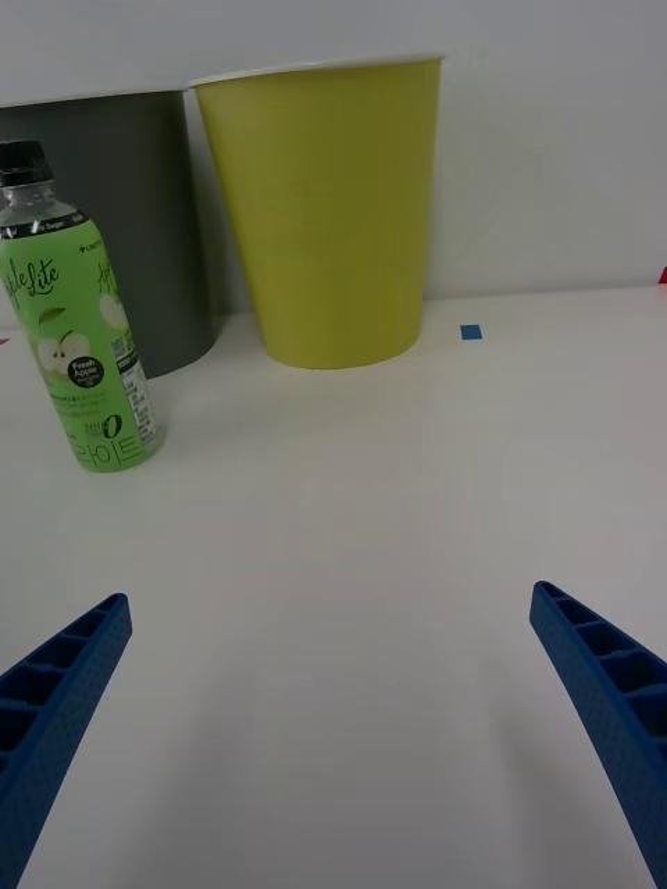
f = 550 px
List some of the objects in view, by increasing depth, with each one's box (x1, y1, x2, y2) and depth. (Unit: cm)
1. green plastic bottle: [0, 140, 161, 472], 31.2 cm
2. yellow bin: [193, 56, 440, 368], 40.0 cm
3. dark gray bin: [0, 90, 214, 376], 41.7 cm

